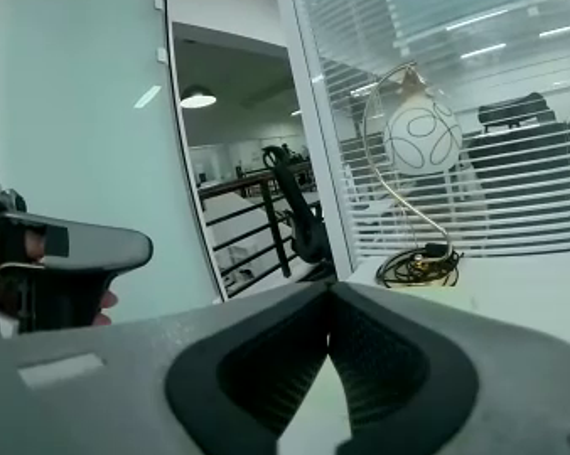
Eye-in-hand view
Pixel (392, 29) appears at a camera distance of 404 mm.
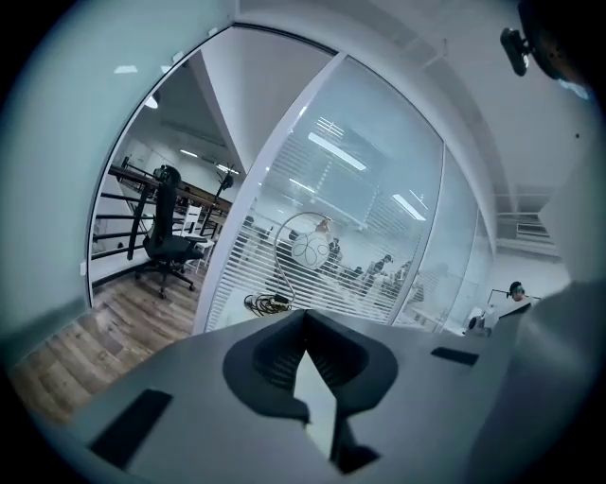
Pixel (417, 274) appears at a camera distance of 778 mm.
